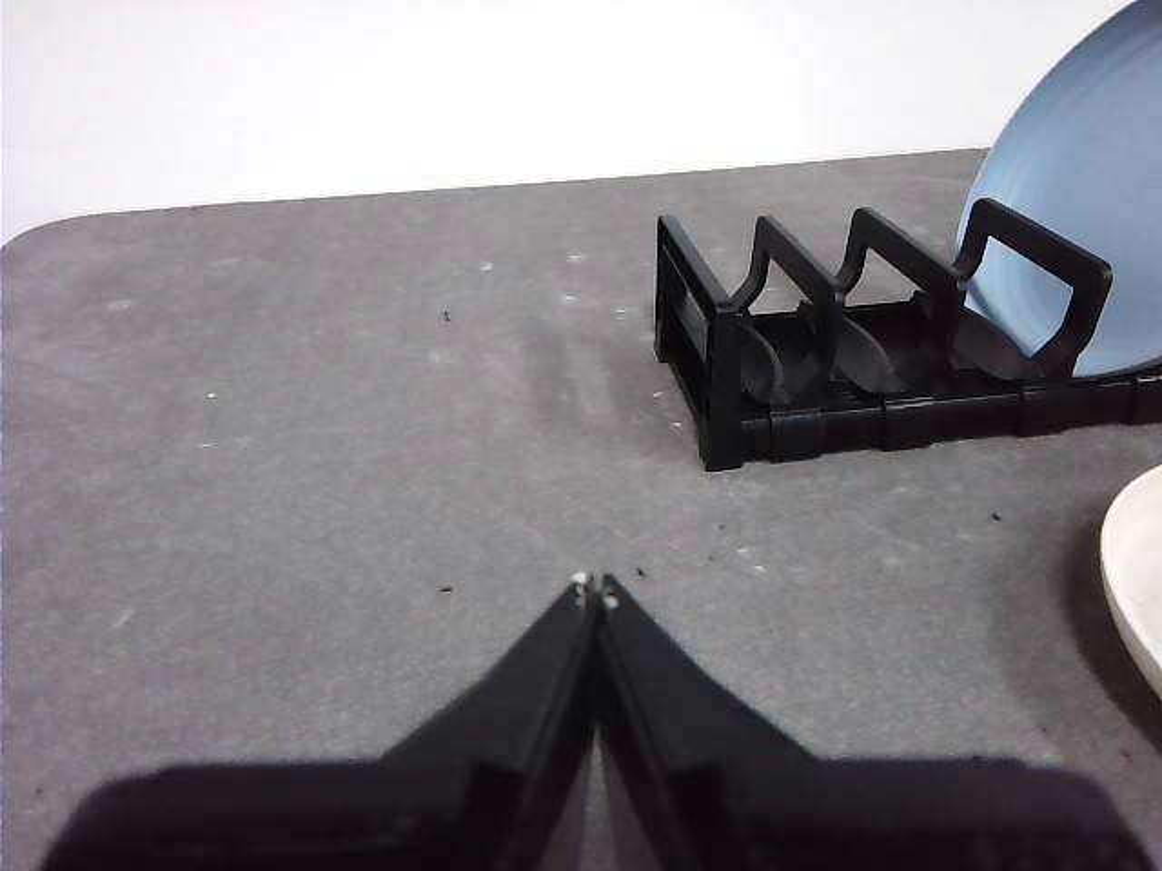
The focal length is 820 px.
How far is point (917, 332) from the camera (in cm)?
44.4
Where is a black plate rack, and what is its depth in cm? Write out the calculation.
Location: (825, 376)
Edges: (655, 344), (1098, 322)
Apparent span = sqrt((1098 - 655)**2 + (344 - 322)**2) = 444 px
Actual span ~ 20.5 cm
Depth = focal length * actual span / apparent span = 820 * 20.5 / 444 = 37.9 cm
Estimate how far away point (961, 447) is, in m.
0.376
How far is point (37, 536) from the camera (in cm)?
33.5
